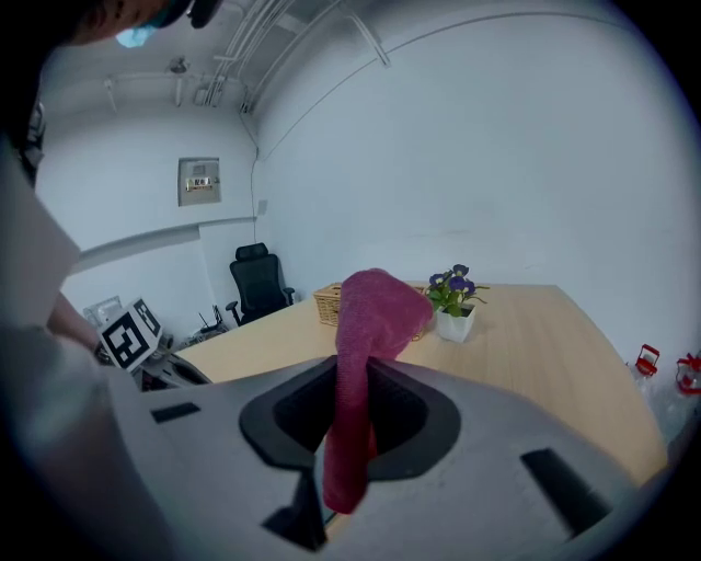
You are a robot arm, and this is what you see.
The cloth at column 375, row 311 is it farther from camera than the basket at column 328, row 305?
Nope
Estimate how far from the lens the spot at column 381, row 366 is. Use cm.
Estimated at 8.5 cm.
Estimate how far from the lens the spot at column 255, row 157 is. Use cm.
179.2 cm, roughly.
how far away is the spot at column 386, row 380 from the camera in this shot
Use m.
0.076 m.
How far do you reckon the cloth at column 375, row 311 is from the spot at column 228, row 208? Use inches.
approx 92.2 in
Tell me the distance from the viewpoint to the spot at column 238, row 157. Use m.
I'd say 1.625 m.
